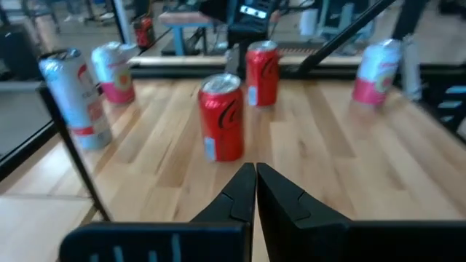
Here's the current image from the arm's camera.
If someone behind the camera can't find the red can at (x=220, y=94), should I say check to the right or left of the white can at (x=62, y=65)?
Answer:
right
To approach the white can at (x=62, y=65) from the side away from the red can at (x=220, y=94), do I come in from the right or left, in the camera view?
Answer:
left
